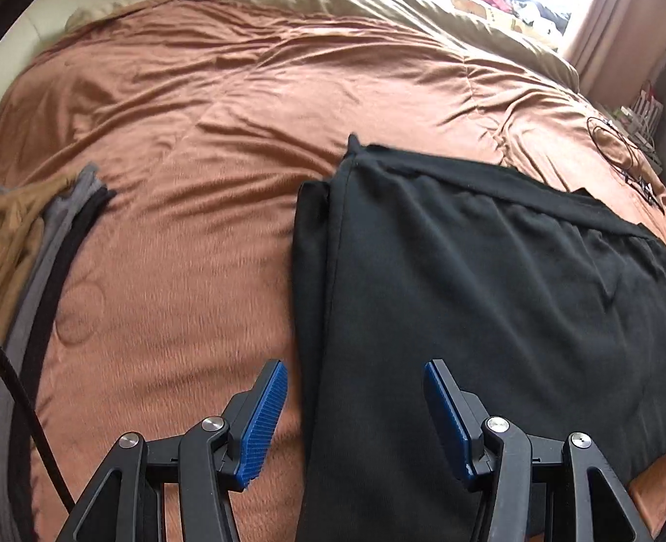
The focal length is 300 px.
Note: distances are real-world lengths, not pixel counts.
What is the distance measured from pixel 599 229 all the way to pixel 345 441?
367 mm

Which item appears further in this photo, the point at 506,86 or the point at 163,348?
the point at 506,86

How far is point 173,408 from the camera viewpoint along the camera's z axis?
0.483ft

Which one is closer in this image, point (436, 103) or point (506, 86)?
point (436, 103)

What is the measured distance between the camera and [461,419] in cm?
7.4

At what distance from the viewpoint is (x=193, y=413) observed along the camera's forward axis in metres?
0.147

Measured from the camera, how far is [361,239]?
8.13 inches

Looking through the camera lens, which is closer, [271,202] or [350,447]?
[350,447]

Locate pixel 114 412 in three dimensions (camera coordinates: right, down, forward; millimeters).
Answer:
(-141, 86, 138)

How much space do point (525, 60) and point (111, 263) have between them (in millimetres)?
1257

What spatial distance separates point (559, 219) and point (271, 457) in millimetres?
342

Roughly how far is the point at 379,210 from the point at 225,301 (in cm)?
13.1

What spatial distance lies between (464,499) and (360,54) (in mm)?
640

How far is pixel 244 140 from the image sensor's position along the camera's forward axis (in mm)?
291

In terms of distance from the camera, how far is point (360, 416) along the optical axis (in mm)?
143

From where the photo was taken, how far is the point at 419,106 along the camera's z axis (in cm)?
40.0

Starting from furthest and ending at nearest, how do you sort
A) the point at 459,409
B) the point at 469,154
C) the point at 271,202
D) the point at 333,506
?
the point at 469,154 > the point at 271,202 > the point at 333,506 > the point at 459,409

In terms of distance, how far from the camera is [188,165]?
26.6 centimetres

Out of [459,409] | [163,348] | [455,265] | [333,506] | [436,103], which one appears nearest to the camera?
[459,409]

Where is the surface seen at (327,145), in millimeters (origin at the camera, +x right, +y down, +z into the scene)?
(-7, -132, 300)

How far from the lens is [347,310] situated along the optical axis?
0.578ft

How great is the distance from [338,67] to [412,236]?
413 millimetres

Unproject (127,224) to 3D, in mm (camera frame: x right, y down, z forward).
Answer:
(-182, -42, 219)
